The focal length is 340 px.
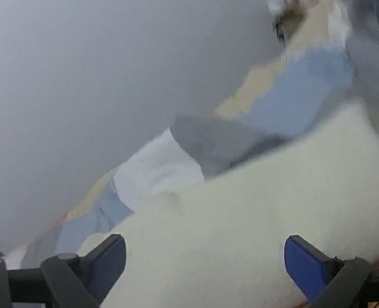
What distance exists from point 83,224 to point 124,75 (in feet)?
2.093

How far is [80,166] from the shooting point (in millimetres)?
1378

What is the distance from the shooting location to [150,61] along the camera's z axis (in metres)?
1.235

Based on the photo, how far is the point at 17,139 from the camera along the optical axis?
1293 mm

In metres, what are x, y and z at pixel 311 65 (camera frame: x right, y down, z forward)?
(0.235, -0.173, 0.626)

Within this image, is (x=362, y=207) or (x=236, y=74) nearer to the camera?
(x=362, y=207)

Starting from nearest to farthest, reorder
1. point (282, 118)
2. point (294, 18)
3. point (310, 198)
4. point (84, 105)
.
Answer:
point (310, 198) < point (282, 118) < point (294, 18) < point (84, 105)

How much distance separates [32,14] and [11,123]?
0.441 metres

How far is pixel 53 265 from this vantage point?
9.0cm

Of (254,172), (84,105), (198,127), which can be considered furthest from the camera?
(84,105)

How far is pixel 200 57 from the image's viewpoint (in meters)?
1.251

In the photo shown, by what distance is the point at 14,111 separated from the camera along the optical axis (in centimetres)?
124.1

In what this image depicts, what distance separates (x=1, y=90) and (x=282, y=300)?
4.267ft

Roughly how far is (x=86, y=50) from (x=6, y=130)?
46.9 centimetres

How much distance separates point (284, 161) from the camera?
0.287 metres

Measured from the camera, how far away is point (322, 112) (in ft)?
1.669

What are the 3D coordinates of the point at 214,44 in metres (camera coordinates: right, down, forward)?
(0.090, -0.406, 1.239)

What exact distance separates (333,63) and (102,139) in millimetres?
978

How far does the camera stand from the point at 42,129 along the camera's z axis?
50.79 inches

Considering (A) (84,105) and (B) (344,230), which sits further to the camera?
(A) (84,105)

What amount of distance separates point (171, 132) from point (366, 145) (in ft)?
1.648

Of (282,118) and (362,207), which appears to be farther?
(282,118)

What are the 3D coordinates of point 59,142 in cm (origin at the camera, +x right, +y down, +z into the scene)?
(-52.1, -4.7, 132.4)
